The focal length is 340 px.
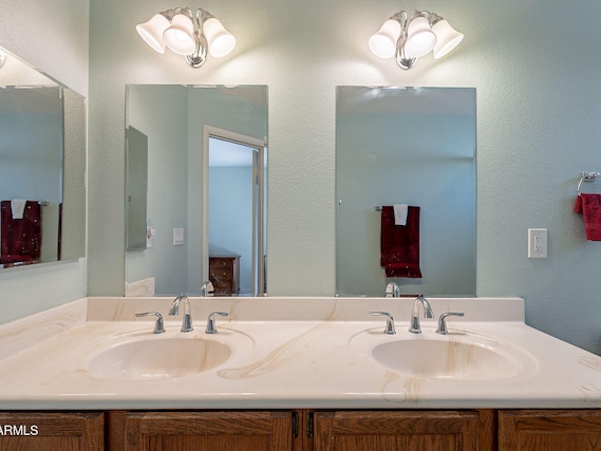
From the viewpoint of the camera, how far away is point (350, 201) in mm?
1445

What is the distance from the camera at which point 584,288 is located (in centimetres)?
144

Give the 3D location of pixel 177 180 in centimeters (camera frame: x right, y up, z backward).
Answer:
(-52, 19, -146)

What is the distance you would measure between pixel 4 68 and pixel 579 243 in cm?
216

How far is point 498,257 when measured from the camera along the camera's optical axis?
56.8 inches

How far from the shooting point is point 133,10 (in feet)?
4.71

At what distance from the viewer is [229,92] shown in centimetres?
144

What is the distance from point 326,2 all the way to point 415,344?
143cm

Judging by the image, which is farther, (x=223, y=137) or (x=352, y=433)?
(x=223, y=137)

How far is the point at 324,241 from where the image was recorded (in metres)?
1.44

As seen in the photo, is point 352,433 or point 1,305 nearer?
point 352,433

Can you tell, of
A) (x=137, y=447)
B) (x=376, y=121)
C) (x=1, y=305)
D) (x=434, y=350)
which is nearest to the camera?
(x=137, y=447)

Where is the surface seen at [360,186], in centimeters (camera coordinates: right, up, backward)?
(26, 17, -145)

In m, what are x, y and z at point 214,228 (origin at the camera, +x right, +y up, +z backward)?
(-0.36, -0.01, -1.42)

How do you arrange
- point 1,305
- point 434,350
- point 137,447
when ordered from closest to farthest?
point 137,447 → point 1,305 → point 434,350

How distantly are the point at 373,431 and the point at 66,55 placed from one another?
5.37 ft

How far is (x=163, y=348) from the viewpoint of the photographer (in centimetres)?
123

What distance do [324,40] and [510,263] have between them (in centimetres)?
123

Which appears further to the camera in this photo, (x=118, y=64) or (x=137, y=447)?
(x=118, y=64)

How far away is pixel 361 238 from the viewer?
1.44 meters

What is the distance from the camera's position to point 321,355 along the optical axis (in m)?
1.06

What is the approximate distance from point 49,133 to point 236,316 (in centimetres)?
95

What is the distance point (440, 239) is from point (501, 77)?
28.8 inches
